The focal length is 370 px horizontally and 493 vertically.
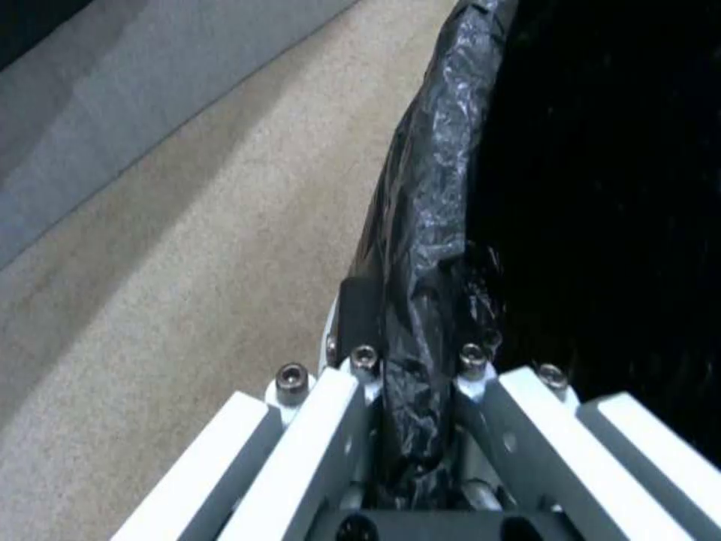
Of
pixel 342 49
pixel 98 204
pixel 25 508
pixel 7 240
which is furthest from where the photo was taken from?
pixel 342 49

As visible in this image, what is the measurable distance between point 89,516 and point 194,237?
24.5 centimetres

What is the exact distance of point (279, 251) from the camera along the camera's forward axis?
0.465 m

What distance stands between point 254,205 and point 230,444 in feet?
1.438

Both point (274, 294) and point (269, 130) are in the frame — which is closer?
point (274, 294)

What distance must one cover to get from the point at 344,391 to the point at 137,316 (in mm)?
425

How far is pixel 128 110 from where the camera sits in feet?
1.472

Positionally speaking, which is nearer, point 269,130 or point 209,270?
point 209,270

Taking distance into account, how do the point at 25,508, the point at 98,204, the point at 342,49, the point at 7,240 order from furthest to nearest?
the point at 342,49
the point at 98,204
the point at 7,240
the point at 25,508

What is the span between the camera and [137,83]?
1.437 feet

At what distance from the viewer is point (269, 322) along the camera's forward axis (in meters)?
0.430

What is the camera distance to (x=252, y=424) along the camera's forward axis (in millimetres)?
79

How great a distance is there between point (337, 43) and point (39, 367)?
20.84 inches

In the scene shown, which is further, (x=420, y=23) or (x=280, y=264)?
(x=420, y=23)

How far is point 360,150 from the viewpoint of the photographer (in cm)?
53.2

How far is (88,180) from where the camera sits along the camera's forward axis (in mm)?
457

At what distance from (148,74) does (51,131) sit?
11.3 cm

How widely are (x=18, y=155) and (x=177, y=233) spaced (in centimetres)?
16.2

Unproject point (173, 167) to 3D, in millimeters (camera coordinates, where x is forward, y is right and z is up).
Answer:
(502, -258, 108)

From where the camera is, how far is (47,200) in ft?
1.408

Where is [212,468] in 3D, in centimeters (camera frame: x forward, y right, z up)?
(6.9, -2.8, -2.8)

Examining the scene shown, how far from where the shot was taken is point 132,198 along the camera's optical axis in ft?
1.574

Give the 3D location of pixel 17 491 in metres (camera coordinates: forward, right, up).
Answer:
(0.352, -0.332, -0.160)
